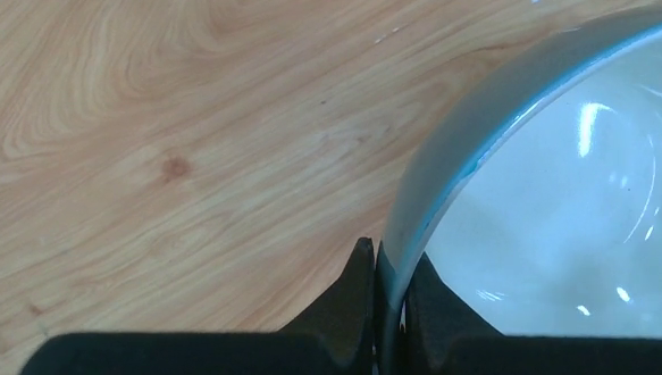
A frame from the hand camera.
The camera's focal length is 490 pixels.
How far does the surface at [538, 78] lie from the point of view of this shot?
~0.094m.

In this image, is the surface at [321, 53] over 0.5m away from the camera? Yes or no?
No.

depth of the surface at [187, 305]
~0.293m.

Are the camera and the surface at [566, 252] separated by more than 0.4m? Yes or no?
No.

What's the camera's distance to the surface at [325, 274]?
~0.271m.

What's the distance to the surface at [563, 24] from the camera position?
~0.214m.

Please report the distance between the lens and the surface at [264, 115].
~0.254m.

